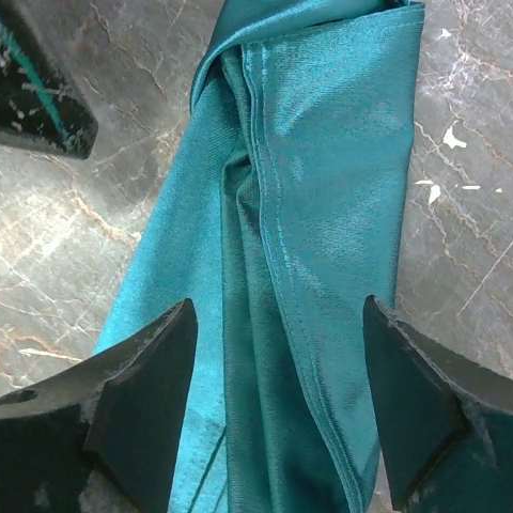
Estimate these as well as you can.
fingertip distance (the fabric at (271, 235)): 1.5 inches.
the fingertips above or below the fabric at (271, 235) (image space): Below.
